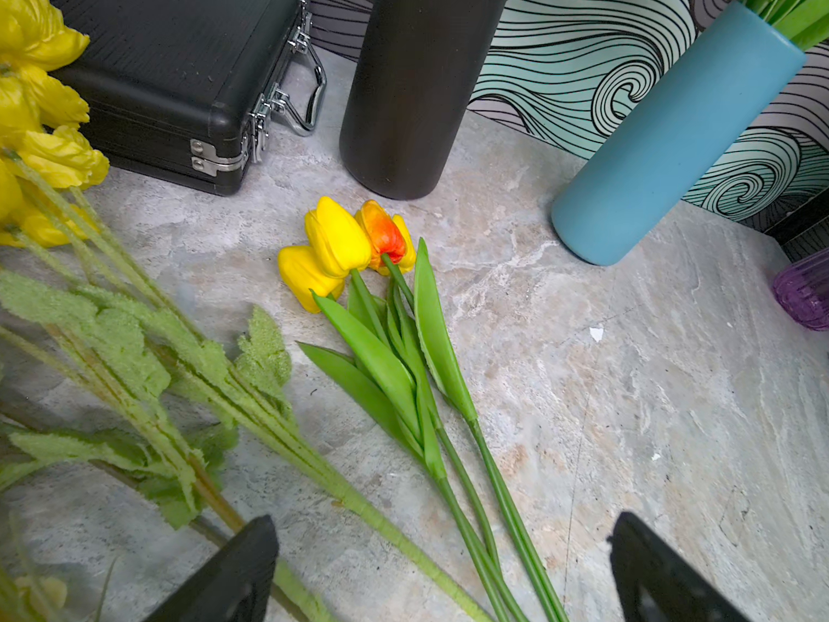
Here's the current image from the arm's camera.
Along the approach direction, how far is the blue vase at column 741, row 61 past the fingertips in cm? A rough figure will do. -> 26 centimetres
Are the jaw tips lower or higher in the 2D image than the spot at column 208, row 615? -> higher
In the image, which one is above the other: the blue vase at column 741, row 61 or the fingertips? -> the blue vase at column 741, row 61
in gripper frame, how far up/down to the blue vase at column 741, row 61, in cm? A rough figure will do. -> 12 centimetres up
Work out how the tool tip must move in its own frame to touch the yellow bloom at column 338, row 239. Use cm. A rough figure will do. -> 6 centimetres left / 3 centimetres up / 16 centimetres forward
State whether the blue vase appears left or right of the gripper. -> right
